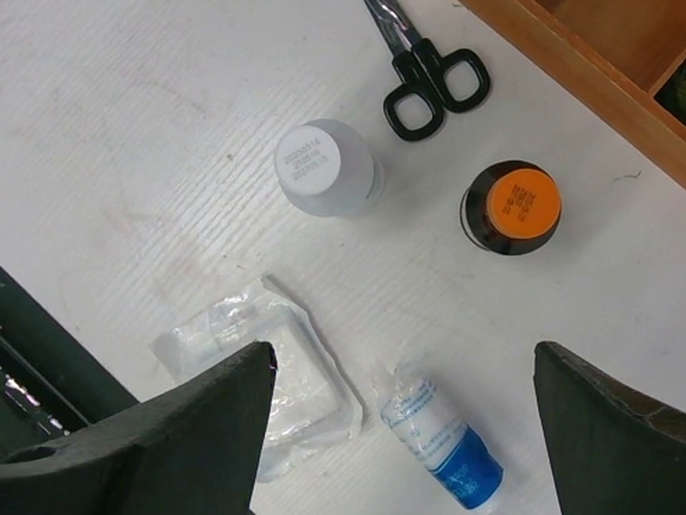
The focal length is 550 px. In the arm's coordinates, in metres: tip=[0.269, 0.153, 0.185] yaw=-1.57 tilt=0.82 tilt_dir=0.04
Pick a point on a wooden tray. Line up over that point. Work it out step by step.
Wooden tray: at (610, 23)
Where the gripper would land: (418, 297)
Gap right in the image ≈ 0.107 m
Gap up in the image ≈ 0.156 m
Image right, in the arm's axes = (cos(yaw), sin(yaw)) = (cos(-1.57), sin(-1.57)) = (0.001, -1.000)
Image up, in the arm's axes = (-sin(yaw), cos(yaw)) = (1.000, 0.001)
Move = gap right * image right + gap up * image up = 0.107 * (0.001, -1.000) + 0.156 * (1.000, 0.001) = (0.156, -0.107) m
Goal = tip + move = (0.269, 0.153) + (0.156, -0.107) = (0.425, 0.046) m
Length of the move = sqrt(0.156^2 + (-0.107)^2) = 0.189 m
Lined up to begin with (within 0.02 m)? 0.189 >= 0.02, so no
